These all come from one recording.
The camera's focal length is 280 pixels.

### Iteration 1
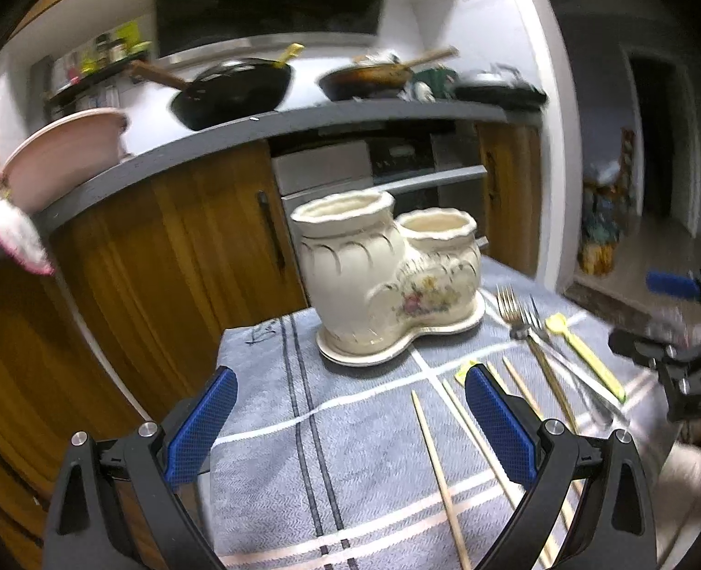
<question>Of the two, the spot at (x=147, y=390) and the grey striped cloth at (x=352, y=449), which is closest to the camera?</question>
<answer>grey striped cloth at (x=352, y=449)</answer>
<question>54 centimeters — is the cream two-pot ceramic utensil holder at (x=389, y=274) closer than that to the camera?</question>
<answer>yep</answer>
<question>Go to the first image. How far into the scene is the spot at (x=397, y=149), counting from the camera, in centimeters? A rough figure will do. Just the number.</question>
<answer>58</answer>

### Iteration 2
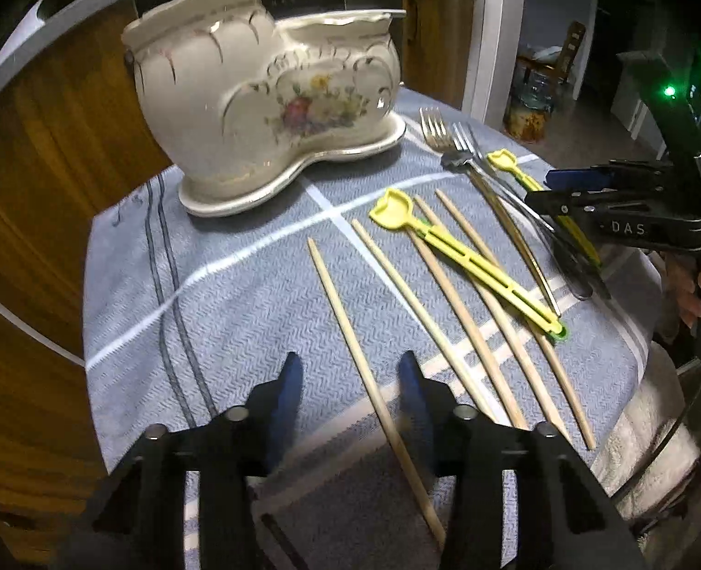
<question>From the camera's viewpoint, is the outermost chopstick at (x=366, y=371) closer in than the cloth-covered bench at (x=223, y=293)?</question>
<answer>yep</answer>
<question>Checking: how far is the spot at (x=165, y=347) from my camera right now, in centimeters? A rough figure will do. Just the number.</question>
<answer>14</answer>
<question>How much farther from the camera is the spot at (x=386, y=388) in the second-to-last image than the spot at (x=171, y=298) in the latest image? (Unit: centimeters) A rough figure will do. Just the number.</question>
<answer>9</answer>
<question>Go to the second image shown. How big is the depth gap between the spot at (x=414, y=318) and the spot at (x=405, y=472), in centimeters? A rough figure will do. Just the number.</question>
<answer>4</answer>
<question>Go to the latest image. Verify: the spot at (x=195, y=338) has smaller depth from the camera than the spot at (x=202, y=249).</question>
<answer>yep</answer>
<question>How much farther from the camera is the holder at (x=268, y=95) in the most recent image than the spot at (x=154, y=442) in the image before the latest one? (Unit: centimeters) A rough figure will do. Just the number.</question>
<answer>6</answer>
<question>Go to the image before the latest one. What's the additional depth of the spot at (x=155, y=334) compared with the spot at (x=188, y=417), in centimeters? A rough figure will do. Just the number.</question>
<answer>39</answer>
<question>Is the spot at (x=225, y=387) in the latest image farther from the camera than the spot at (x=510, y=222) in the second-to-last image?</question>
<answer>nope</answer>
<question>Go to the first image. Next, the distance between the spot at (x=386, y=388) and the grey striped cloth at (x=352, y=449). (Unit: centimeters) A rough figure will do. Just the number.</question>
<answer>7</answer>
